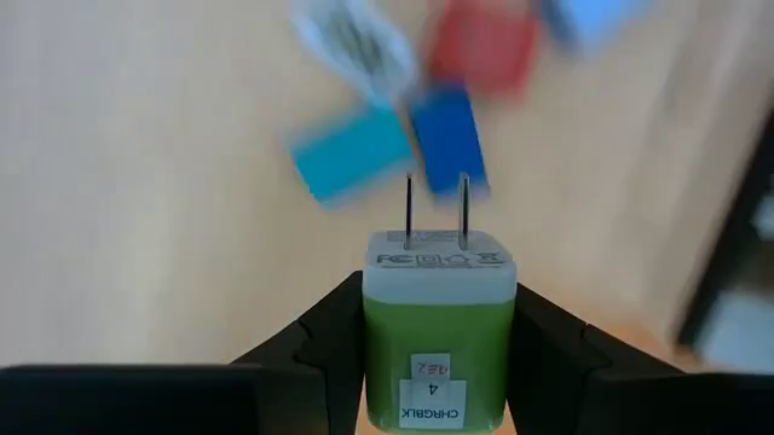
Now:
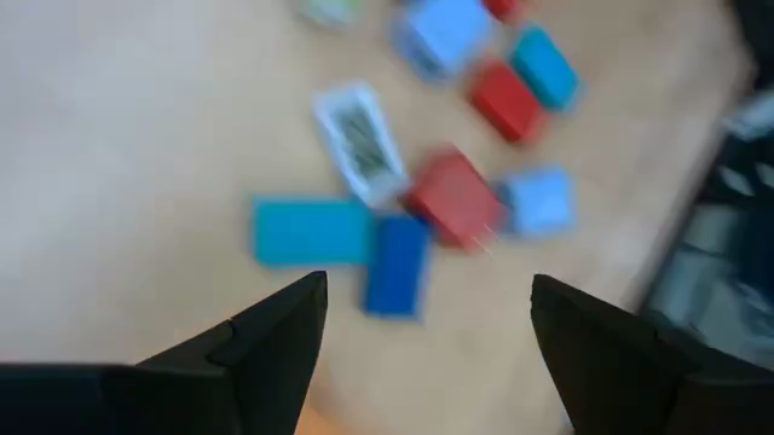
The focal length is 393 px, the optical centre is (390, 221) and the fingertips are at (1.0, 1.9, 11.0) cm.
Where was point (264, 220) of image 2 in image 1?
[306, 163]
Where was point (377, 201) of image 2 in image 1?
[398, 90]
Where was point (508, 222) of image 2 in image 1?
[555, 33]
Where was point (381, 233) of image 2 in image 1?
[415, 121]
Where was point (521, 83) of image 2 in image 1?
out of view
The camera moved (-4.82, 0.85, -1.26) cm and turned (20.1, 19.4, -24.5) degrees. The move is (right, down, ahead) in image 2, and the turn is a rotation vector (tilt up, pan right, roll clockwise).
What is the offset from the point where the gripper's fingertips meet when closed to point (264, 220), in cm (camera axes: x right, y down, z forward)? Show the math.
Same point in image 1: (306, 163)
Lens distortion: small
Corrected for the turn = (306, 163) rotated by (-20.1, -19.4, 24.5) degrees = (161, 236)
Shift in x = 161 - 264 = -103 px
Pixels from centre = 161 - 390 = -229 px
Depth = (focal length · move right - pixels from centre · move ahead) / shift = (393 · (-4.82) - (-229) · (-1.26)) / (-103) = (-1894.26 - 288.54) / (-103) = -2182.8 / (-103) = 21.2 cm
Right of the camera = (x - centre x) · depth / focal length = (264 - 390) · 21.2 / 393 = -6.8 cm
Down from the camera = (y - centre y) · depth / focal length = (220 - 221) · 21.2 / 393 = -0.1 cm
From the fingertips = (right, down, depth) - fingertips = (-6.8, -0.1, 21.2) - (1.0, 1.9, 11.0) = (-7.8, -2.0, 10.2) cm
Would closing now pinch that exact spot? no
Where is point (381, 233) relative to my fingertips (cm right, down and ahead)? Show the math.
Same point in image 1: (415, 121)
Lens distortion: small
Corrected for the turn = (415, 121) rotated by (-20.1, -19.4, 24.5) degrees = (293, 248)
Shift in x = 293 - 381 = -88 px
Pixels from centre = 293 - 390 = -97 px
Depth = (focal length · move right - pixels from centre · move ahead) / shift = (393 · (-4.82) - (-97) · (-1.26)) / (-88) = (-1894.26 - 122.22) / (-88) = -2016.48 / (-88) = 22.9 cm
Right of the camera = (x - centre x) · depth / focal length = (381 - 390) · 22.9 / 393 = -0.5 cm
Down from the camera = (y - centre y) · depth / focal length = (233 - 221) · 22.9 / 393 = 0.7 cm
From the fingertips = (right, down, depth) - fingertips = (-0.5, 0.7, 22.9) - (1.0, 1.9, 11.0) = (-1.5, -1.2, 11.9) cm
Would closing now pinch that exact spot? no
